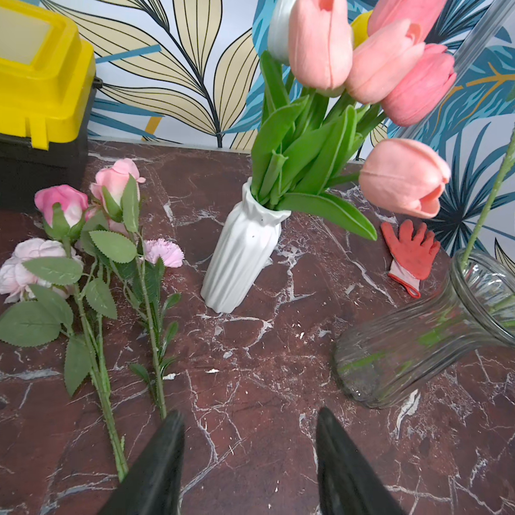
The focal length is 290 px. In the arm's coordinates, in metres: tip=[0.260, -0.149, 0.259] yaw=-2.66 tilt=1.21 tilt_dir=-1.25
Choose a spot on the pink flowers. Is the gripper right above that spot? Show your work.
Pink flowers: pixel (86, 232)
Spot straight below the gripper: (150, 485)
Gap right in the picture ≈ -0.120 m
Gap up in the picture ≈ 0.202 m
Picture right, in the arm's axes = (cos(yaw), sin(yaw)) = (cos(-2.66), sin(-2.66)) = (-0.886, -0.463)
Picture up, in the arm's axes = (-sin(yaw), cos(yaw)) = (0.463, -0.886)
Move = gap right * picture right + gap up * picture up = -0.120 * (-0.886, -0.463) + 0.202 * (0.463, -0.886) = (0.200, -0.123) m
New position = tip + move = (0.260, -0.149) + (0.200, -0.123) = (0.460, -0.272) m
Distance to move = sqrt(0.200^2 + (-0.123)^2) = 0.235 m
Lined up (within 0.02 m)? 0.235 >= 0.02, so no
